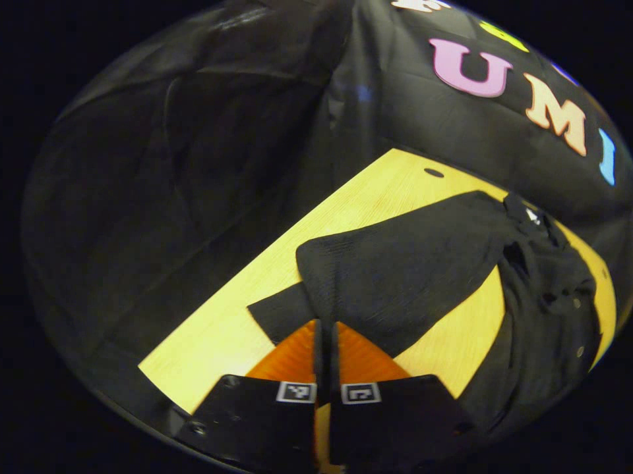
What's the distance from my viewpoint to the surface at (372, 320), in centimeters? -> 13.7
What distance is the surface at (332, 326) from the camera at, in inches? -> 4.9
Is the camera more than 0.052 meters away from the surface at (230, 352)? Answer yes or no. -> Yes.
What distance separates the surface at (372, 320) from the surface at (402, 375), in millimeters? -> 71
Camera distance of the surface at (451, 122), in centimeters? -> 52.4
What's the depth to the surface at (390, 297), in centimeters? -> 15.2
